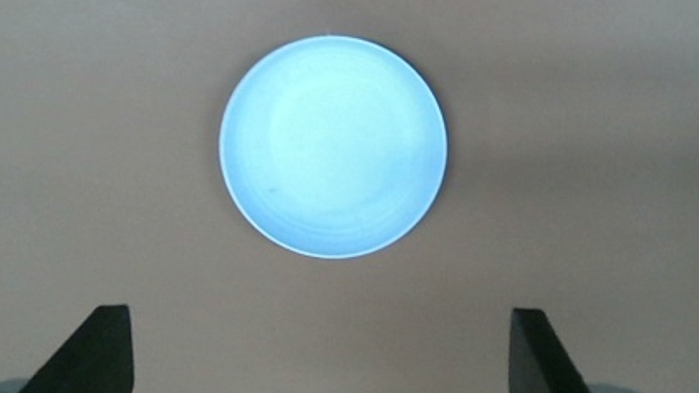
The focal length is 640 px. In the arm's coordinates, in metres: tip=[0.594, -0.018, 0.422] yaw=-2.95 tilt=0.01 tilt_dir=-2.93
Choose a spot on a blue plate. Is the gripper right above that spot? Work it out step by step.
Blue plate: at (333, 146)
Going straight down, the gripper lands at: (345, 131)
Gap right in the picture ≈ -0.011 m
Gap up in the picture ≈ -0.014 m
Picture right, in the arm's axes = (cos(yaw), sin(yaw)) = (cos(-2.95), sin(-2.95)) = (-0.982, -0.190)
Picture up, in the arm's axes = (-sin(yaw), cos(yaw)) = (0.190, -0.982)
Move = gap right · picture right + gap up · picture up = -0.011 · (-0.982, -0.190) + (-0.014) · (0.190, -0.982) = (0.008, 0.016) m
New position = tip + move = (0.594, -0.018) + (0.008, 0.016) = (0.602, -0.002) m
Distance to move = √(0.008² + 0.016²) = 0.018 m
Lined up (within 0.02 m)? 0.018 < 0.02, so yes
